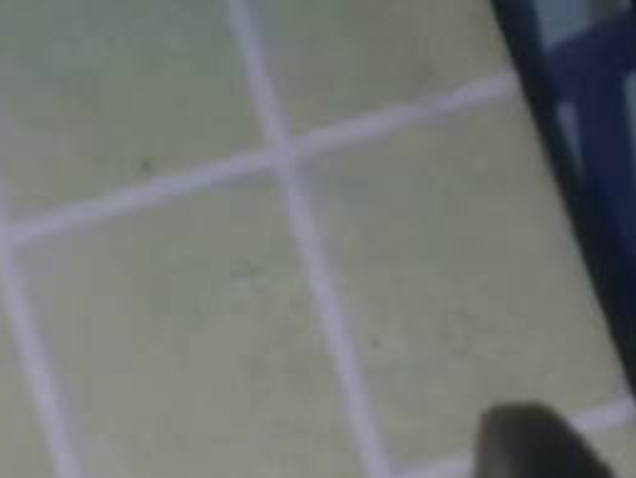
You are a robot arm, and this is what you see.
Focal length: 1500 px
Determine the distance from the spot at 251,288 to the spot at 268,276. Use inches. 0.1 inches.
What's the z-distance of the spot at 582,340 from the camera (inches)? 8.5 inches.
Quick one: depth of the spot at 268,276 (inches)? 8.1 inches.
